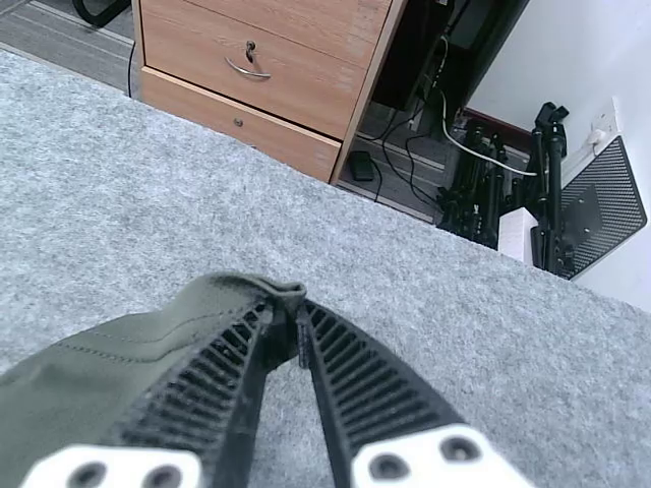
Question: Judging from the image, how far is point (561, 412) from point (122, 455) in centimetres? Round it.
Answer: 20 centimetres.

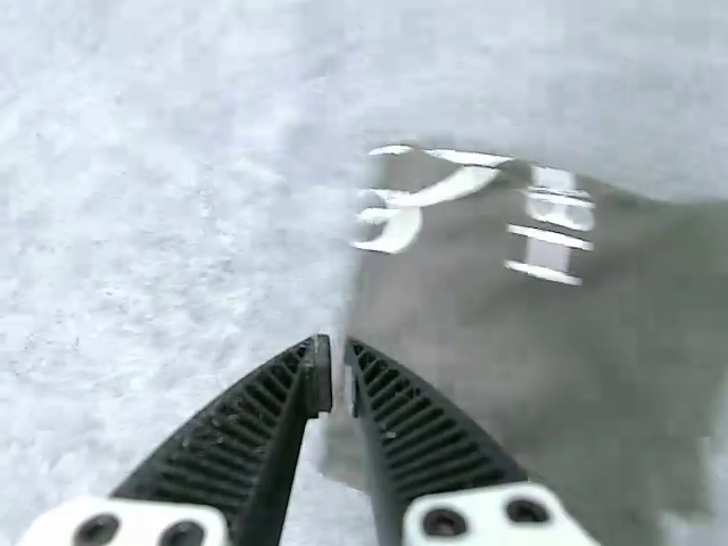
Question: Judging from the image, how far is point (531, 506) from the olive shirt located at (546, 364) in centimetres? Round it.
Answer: 12 centimetres.

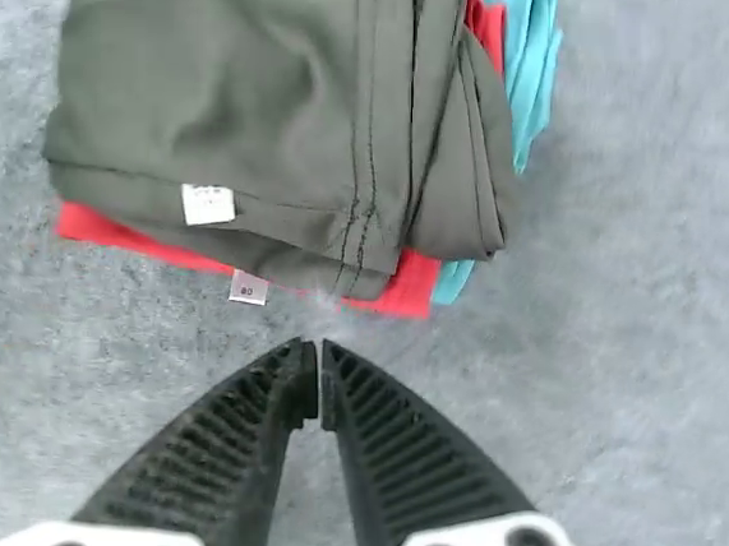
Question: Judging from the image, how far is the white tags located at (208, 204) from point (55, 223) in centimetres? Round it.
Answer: 16 centimetres.

